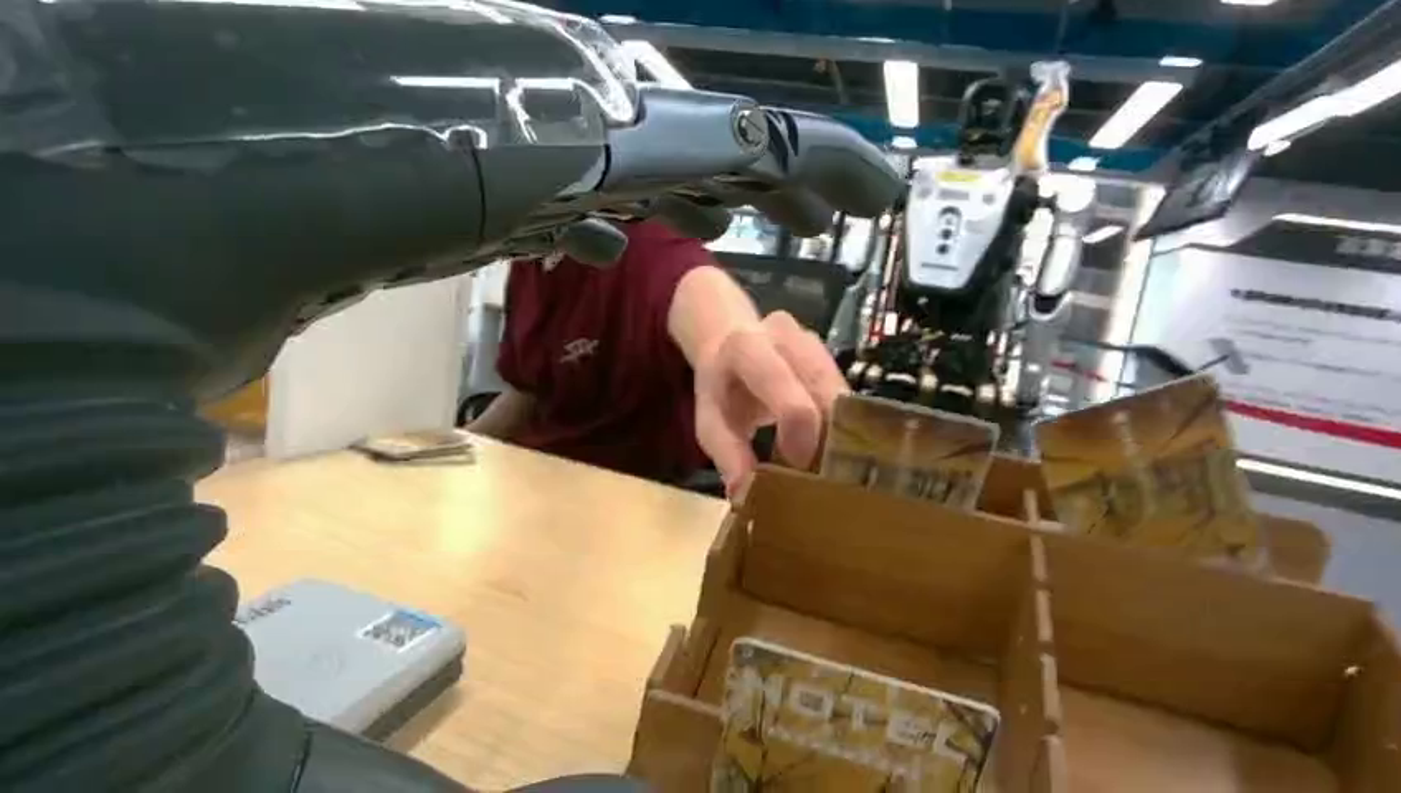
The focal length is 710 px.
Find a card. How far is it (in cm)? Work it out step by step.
Pixel: (833, 727)
Edges: (724, 714), (989, 753)
Apparent span = √((989 − 724)² + (753 − 714)²) = 268 px
Physical span ≈ 5.8 cm
Depth = focal length × physical span ÷ apparent span = 710 × 5.8 ÷ 268 = 15.4 cm
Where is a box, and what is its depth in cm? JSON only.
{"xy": [1180, 676], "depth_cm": 24.7}
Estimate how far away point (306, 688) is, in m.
0.24
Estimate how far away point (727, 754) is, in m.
0.17
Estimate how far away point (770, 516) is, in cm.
27.8
